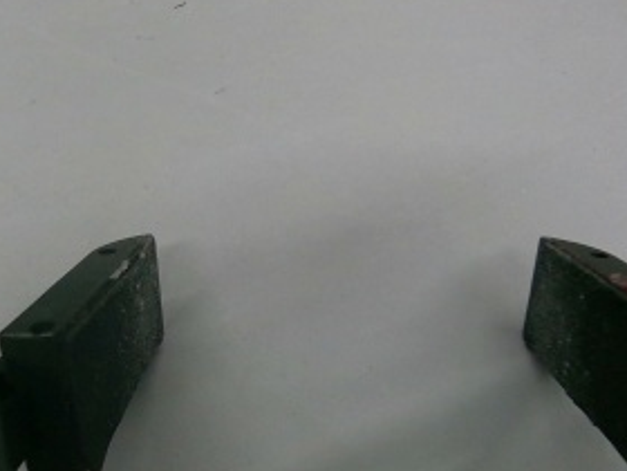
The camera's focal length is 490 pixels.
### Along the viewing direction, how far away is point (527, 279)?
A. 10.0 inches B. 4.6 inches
B. 4.6 inches

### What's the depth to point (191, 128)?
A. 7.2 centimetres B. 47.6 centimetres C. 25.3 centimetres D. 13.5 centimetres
D. 13.5 centimetres

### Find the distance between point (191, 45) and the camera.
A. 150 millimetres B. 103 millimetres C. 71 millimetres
A. 150 millimetres

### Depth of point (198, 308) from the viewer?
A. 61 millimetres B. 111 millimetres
B. 111 millimetres

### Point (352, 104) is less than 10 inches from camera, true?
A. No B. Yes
B. Yes

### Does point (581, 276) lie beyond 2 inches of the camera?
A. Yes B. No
A. Yes

